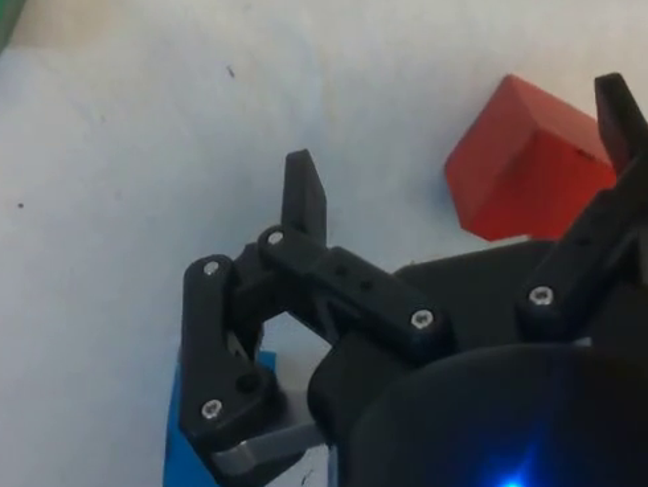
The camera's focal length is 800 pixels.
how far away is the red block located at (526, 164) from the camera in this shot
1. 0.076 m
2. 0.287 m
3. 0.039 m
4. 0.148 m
2.
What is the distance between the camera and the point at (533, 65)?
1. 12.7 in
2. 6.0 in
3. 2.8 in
1.
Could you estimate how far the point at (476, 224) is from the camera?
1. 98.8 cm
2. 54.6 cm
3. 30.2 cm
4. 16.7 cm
3.
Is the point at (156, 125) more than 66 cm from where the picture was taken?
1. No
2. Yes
1.
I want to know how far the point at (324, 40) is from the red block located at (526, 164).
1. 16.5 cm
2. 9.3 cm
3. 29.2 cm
2.
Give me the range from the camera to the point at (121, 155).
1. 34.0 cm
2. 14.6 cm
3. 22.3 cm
1.
